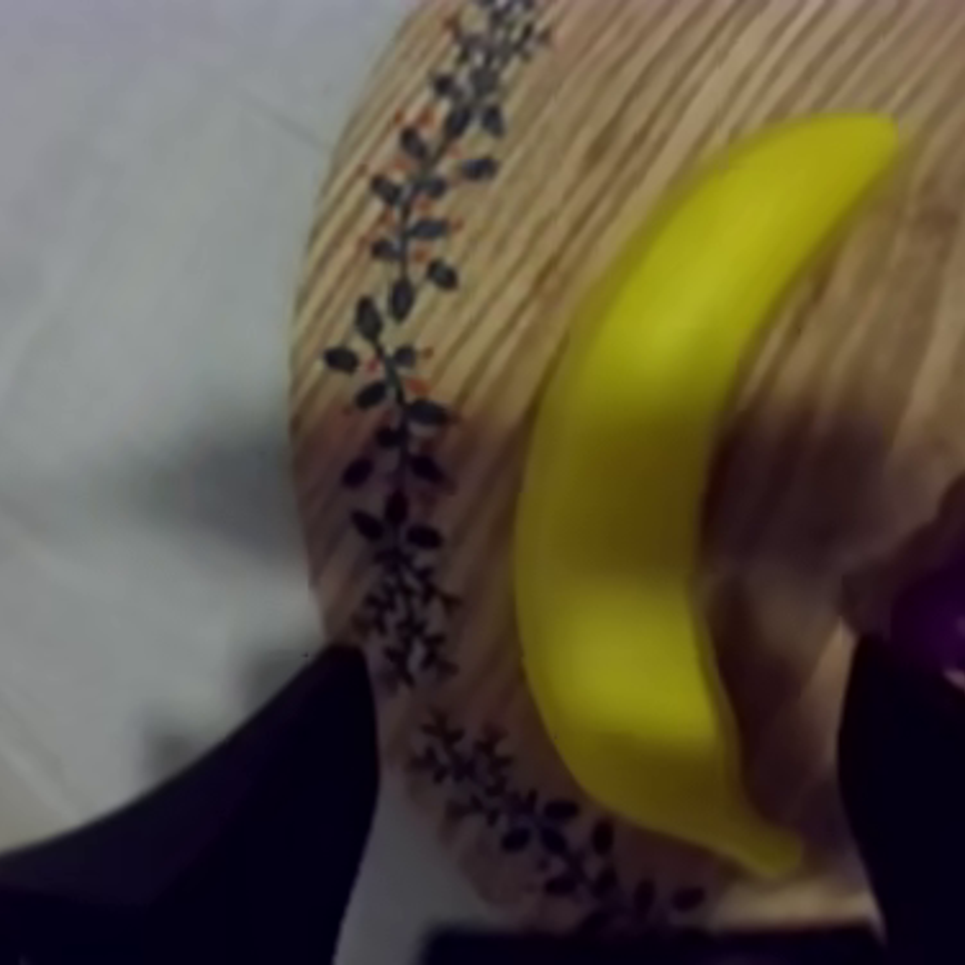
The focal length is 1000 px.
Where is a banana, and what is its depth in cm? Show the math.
Location: (683, 463)
Edges: (640, 825), (730, 146)
Apparent size = sqrt((730 - 640)**2 + (825 - 146)**2) = 685 px
Real size ~ 13.3 cm
Distance = focal length * real size / apparent size = 1000 * 13.3 / 685 = 19.4 cm
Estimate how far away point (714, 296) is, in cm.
17.4
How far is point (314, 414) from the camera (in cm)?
20.1
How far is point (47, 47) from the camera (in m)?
0.214
